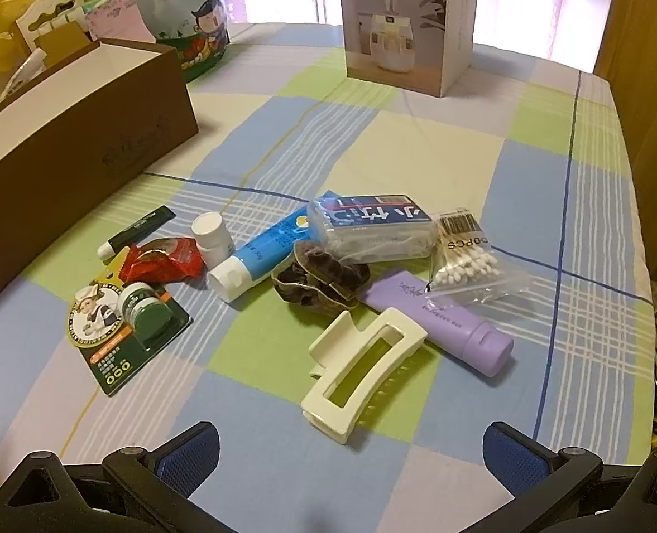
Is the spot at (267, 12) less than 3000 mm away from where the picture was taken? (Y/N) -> Y
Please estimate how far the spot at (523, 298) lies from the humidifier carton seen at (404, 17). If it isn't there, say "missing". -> 348 mm
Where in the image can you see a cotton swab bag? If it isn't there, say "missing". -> (470, 269)
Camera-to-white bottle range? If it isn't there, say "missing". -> 307 mm
